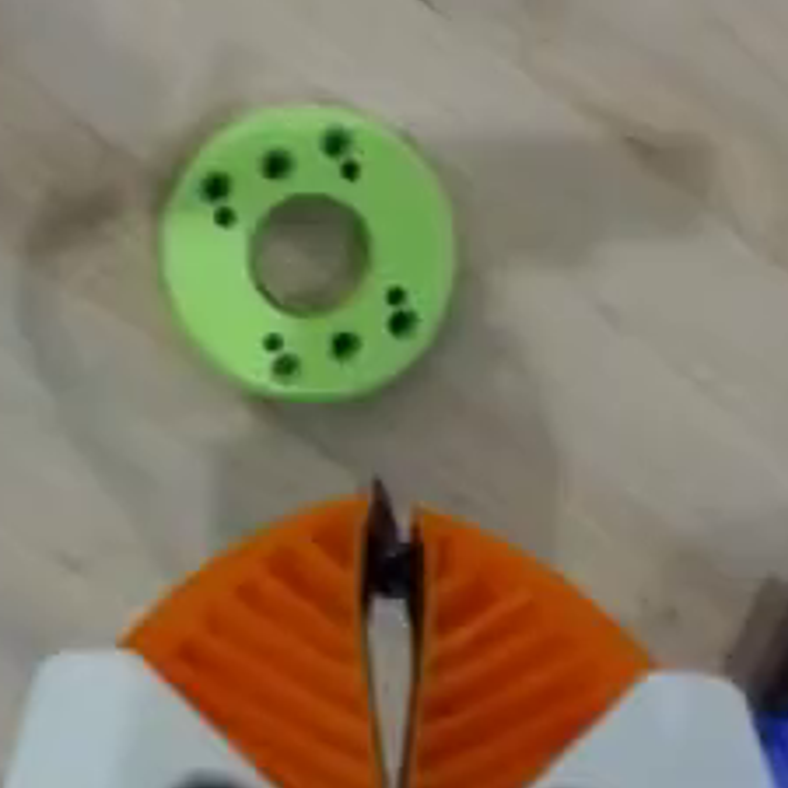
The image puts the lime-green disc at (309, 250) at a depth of 0.409m.
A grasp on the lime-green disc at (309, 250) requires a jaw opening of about 0.090m.
